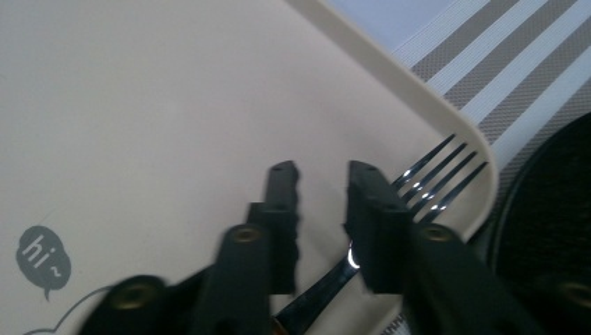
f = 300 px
Prompt: Say the depth of the fork @ <434, 176>. In cm, please.
Response: 13.8

Prompt: Find the distance between point <292, 102> and the camera. In cm, please.
Response: 15.5

Prompt: Need depth of point <108, 127> from the camera. In cm, please.
Response: 15.3

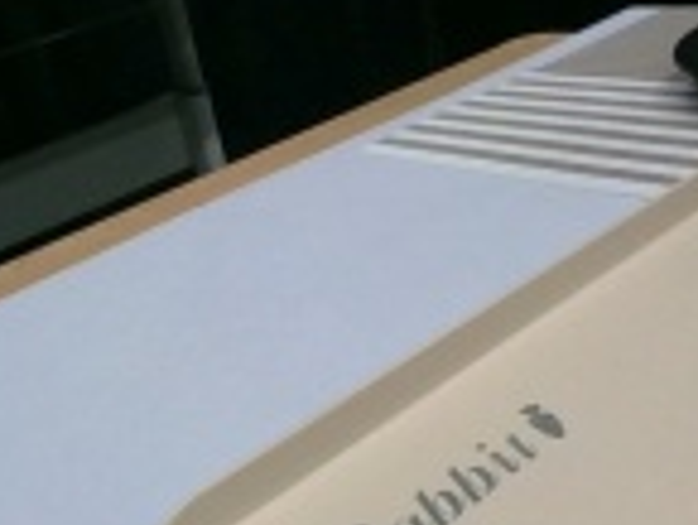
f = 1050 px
Prompt: Say the depth of the tray @ <623, 512>. In cm, please.
Response: 27.2

Prompt: Find the distance between the worktop @ <69, 349> and the camera. In cm, please.
Response: 43.4

Prompt: Need depth of point <117, 84> from the camera. In cm, please.
Response: 204.7

